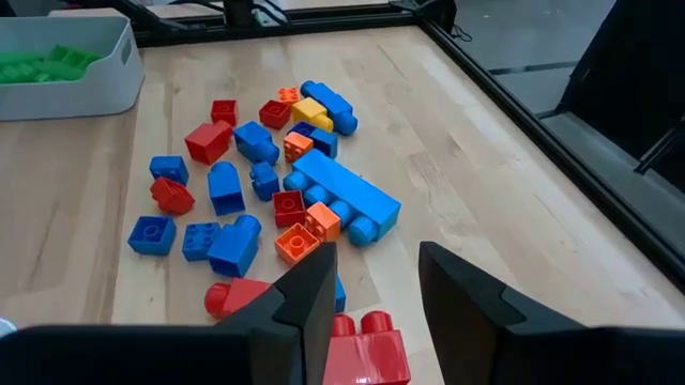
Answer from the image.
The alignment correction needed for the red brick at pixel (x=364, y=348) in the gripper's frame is 5 millimetres to the right and 151 millimetres down.
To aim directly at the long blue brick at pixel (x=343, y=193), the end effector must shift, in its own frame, down.
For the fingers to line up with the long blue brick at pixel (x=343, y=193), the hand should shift 12 millimetres to the left.
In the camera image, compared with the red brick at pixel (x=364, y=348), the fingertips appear higher.
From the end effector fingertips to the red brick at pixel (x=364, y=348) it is 190 millimetres.
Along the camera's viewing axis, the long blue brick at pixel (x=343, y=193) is 374 millimetres out.
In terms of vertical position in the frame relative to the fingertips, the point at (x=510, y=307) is further down.
